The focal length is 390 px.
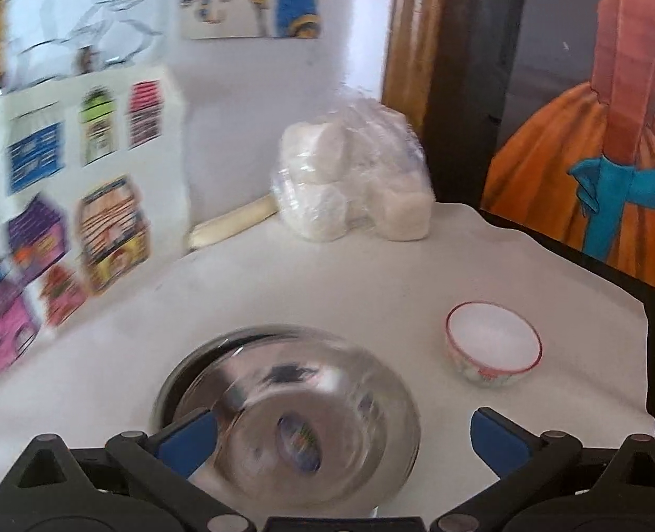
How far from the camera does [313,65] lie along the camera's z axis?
1.728 ft

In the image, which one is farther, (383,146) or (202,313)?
(383,146)

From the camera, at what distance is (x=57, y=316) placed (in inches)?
12.06

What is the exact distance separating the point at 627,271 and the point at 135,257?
89.9 cm

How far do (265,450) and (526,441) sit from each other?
19.3 cm

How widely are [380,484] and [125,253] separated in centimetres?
32.1

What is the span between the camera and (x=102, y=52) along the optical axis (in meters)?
0.261

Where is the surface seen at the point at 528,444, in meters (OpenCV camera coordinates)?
(0.054, 0.046, 0.087)

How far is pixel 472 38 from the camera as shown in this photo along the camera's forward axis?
0.663 m

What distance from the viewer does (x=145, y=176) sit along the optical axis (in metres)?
0.359

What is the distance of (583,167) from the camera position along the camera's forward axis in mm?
654

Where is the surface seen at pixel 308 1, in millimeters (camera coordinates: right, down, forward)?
(-30, -368, 456)

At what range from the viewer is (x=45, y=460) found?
6.8 cm

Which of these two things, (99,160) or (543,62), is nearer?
(99,160)

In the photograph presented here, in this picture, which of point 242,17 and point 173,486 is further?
point 242,17

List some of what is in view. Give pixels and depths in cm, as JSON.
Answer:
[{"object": "steel plate", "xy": [192, 369], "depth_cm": 26.6}, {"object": "steel bowl", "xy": [308, 417], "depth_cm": 26.2}, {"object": "pale stick", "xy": [234, 222], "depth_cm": 46.0}, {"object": "painting", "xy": [628, 128], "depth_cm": 56.1}, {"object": "white cloth", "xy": [339, 281], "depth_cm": 41.9}]

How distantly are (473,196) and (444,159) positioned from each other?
0.103 m

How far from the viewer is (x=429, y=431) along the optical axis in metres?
0.268
